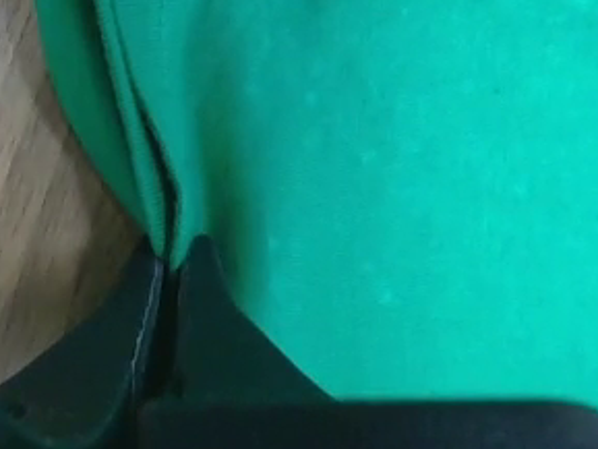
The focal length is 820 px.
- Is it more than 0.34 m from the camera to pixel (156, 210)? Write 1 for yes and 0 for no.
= 0
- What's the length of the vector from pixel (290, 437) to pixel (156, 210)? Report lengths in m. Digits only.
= 0.109
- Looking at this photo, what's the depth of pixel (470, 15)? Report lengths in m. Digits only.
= 0.162
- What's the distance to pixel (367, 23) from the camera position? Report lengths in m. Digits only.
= 0.153
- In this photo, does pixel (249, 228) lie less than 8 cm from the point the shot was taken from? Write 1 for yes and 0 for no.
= 0
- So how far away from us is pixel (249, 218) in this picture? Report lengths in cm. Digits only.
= 15.3
